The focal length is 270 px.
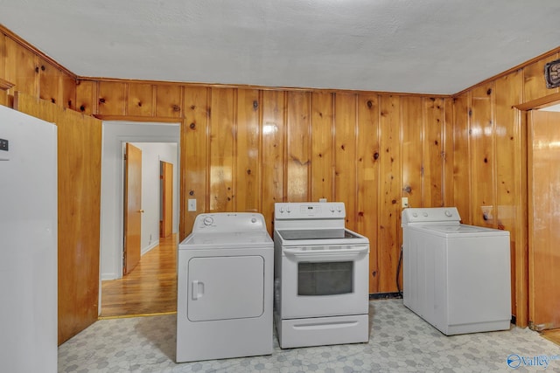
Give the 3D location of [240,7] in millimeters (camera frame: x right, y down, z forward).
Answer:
(-232, -1044, 1575)

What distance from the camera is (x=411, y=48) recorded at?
204cm

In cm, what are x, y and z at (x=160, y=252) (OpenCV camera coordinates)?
(-223, 123, 507)

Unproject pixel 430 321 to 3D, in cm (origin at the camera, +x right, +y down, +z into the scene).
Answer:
(135, 121, 242)

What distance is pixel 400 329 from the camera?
2.35m

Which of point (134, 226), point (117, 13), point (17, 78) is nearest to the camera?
point (117, 13)

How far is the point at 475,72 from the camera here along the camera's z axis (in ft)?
8.12

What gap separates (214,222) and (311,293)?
41.7 inches

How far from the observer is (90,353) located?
2025 mm

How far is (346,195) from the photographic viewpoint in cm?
294

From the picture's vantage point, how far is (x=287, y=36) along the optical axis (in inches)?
73.9

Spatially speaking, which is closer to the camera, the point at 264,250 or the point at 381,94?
the point at 264,250

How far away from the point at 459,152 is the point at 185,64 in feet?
9.74

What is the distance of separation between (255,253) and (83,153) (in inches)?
67.7

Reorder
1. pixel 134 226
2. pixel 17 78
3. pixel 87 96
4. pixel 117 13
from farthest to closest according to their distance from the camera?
pixel 134 226 > pixel 87 96 > pixel 17 78 > pixel 117 13

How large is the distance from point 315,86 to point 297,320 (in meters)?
2.21

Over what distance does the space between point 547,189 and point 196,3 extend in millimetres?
3128

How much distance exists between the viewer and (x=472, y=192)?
2846mm

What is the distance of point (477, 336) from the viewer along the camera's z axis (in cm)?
224

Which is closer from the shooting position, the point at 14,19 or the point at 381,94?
the point at 14,19

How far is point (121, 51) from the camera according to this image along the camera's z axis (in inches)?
82.4

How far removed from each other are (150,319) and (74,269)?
80cm

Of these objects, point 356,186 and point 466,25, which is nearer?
point 466,25
